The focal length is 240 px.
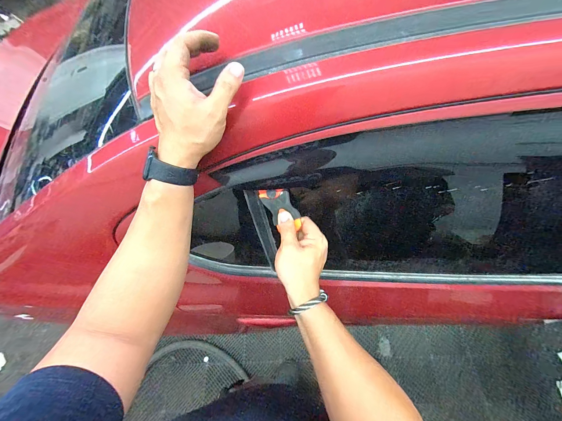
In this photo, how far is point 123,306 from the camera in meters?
0.293

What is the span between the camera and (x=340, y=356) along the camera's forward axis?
30.8 centimetres

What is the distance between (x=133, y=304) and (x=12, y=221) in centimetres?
58.3

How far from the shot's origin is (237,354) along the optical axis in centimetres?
137.7

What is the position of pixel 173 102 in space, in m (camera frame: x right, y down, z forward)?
(-0.114, -0.114, 0.258)

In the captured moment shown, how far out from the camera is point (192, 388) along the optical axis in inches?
52.33

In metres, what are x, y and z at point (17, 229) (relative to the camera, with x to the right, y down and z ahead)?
(-0.688, 0.050, 0.638)

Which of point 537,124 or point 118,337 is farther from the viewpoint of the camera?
point 537,124

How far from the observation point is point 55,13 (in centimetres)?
108.4

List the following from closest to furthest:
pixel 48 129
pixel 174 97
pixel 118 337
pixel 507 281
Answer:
1. pixel 174 97
2. pixel 118 337
3. pixel 507 281
4. pixel 48 129

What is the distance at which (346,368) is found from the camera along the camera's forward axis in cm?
30.2

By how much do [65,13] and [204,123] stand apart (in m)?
1.470

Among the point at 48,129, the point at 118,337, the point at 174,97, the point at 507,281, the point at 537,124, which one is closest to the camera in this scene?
the point at 174,97

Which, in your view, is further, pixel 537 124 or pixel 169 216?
pixel 537 124

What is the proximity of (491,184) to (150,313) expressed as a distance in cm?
63.2

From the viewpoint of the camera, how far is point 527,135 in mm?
417

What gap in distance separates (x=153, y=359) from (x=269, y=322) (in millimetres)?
1104

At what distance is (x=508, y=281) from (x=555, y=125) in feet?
1.088

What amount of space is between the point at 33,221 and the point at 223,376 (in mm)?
1172

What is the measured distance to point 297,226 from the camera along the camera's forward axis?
0.386m

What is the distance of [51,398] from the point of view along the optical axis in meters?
0.227

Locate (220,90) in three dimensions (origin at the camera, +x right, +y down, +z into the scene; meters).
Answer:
(-0.064, -0.129, 0.262)
